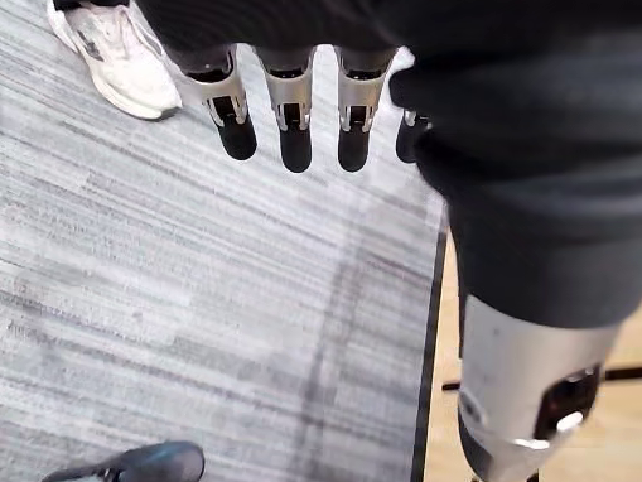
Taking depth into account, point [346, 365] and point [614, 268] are 26 in apart.
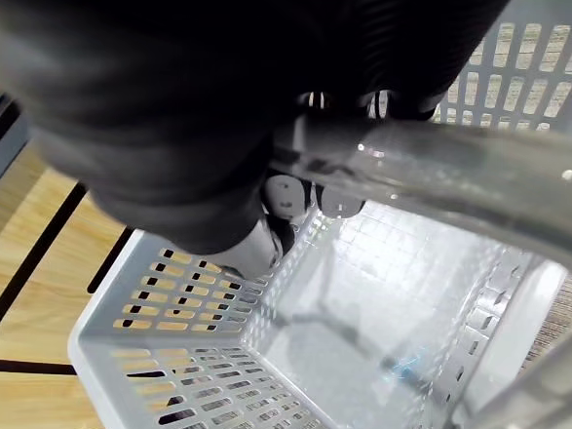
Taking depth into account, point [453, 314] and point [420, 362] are 2 in apart.
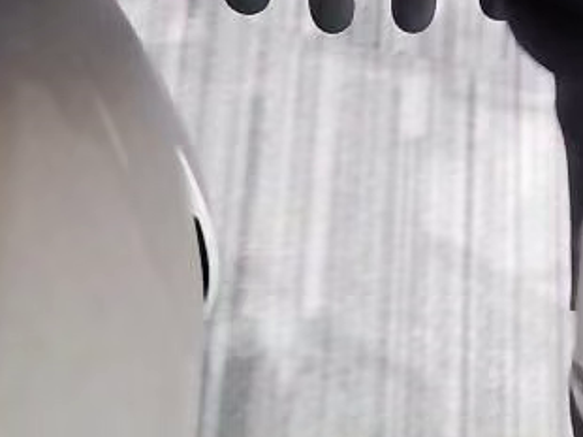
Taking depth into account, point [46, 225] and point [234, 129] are 15 in apart.
